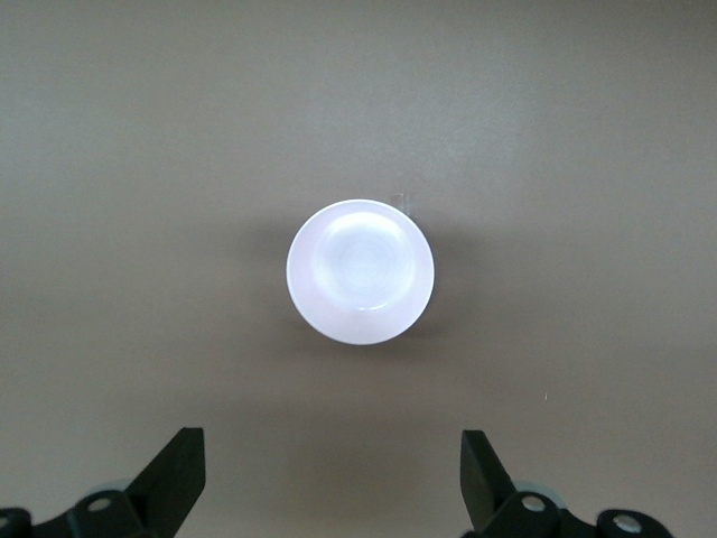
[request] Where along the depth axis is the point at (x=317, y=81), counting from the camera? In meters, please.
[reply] 0.364 meters.
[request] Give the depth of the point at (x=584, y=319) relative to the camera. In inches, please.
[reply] 15.4 inches.
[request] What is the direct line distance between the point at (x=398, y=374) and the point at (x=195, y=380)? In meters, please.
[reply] 0.200 meters.
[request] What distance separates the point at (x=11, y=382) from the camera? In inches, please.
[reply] 17.4 inches.
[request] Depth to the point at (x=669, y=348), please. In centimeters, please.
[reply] 39.0 centimeters.
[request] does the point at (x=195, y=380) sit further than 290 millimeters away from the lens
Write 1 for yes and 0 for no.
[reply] 1
